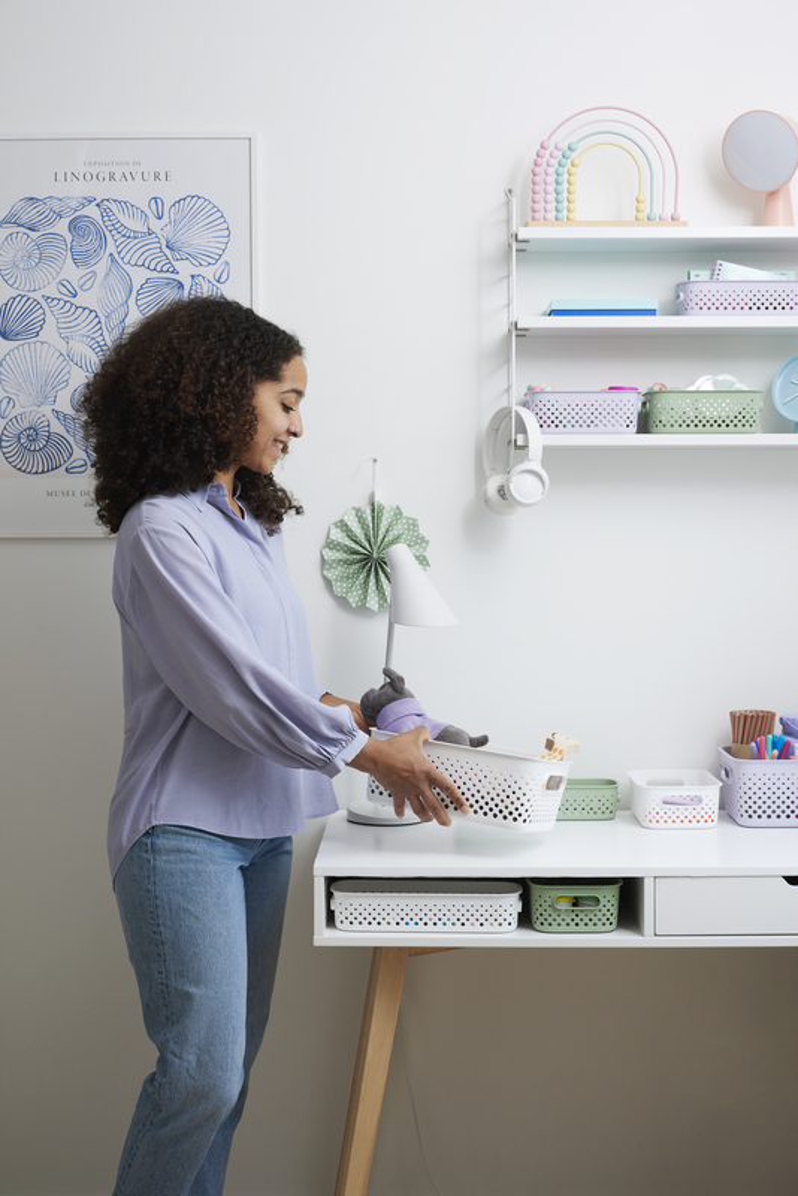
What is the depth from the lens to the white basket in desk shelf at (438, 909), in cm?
149.1
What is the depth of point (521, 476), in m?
1.75
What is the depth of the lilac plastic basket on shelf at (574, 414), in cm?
176.4
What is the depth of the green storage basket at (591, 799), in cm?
178.4
